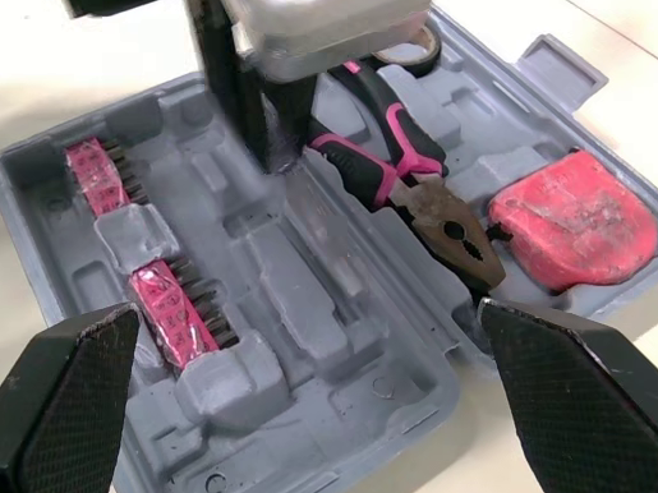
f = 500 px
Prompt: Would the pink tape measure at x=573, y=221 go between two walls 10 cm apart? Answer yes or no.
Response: yes

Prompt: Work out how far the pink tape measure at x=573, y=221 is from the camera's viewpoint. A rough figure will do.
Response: 20 cm

